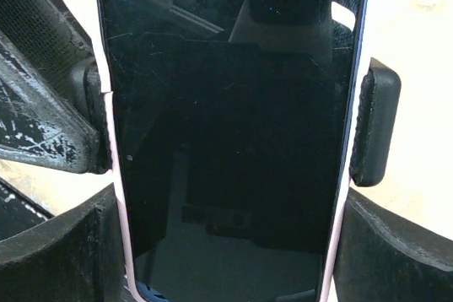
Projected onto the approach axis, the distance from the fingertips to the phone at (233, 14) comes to 0.8 centimetres.
